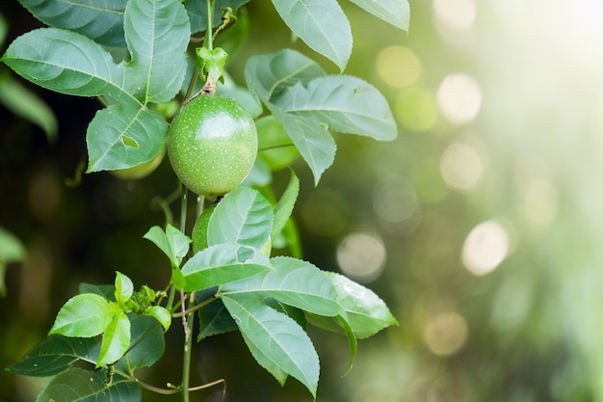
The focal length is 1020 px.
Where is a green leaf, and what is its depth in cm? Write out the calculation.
Position in the image: (296, 126)
Endpoints: (267, 54), (325, 170)
Span in pixels = sqrt((325 - 267)^2 + (170 - 54)^2) = 130 px
Actual span ≈ 9.1 cm
Distance from the camera = focal length * actual span / span in pixels = 1020 * 9.1 / 130 = 71.4 cm
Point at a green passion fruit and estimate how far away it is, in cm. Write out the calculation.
Position in the image: (212, 144)
Endpoints: (208, 195), (215, 93)
Span in pixels = sqrt((215 - 208)^2 + (195 - 93)^2) = 102 px
Actual span ≈ 6.1 cm
Distance from the camera = focal length * actual span / span in pixels = 1020 * 6.1 / 102 = 61.0 cm
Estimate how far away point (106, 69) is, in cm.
60.7
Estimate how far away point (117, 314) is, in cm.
58.3
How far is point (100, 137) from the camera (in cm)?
57.4
